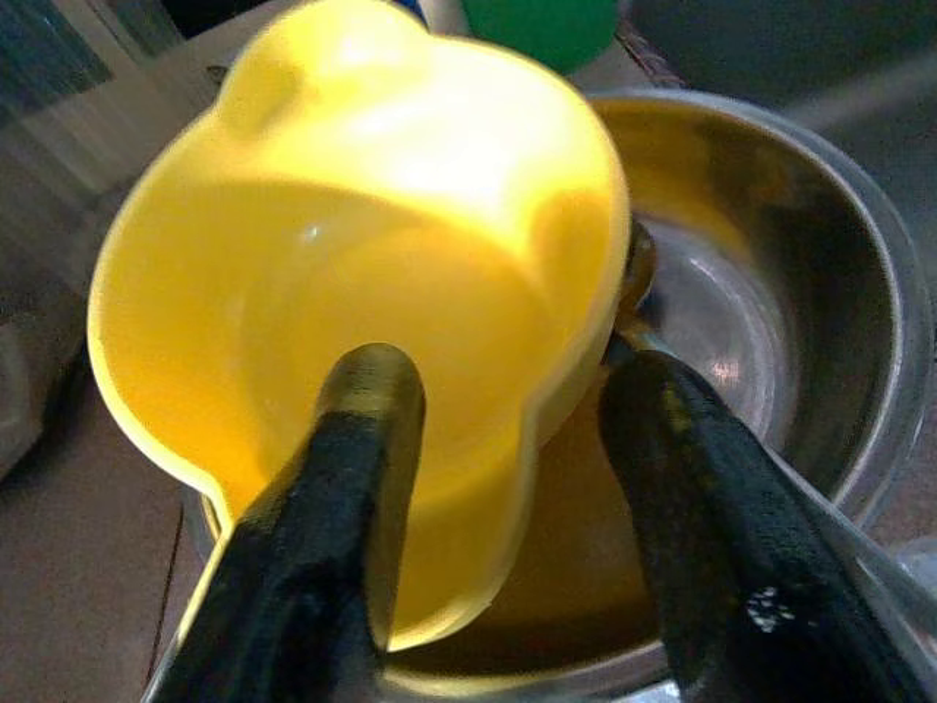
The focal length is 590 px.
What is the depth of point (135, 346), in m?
0.132
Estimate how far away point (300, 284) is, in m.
0.171
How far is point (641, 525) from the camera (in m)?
0.083
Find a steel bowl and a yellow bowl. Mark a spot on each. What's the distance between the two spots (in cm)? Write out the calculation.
Steel bowl: at (788, 292), depth ≈ 14.0 cm
Yellow bowl: at (385, 182), depth ≈ 16.7 cm
Offset across the image ≈ 10.6 cm
Depth offset = 16.7 − 14.0 = 2.7 cm
Distance = √(offset across the image² + depth offset²) = √(10.6² + 2.7²) = 10.9 cm
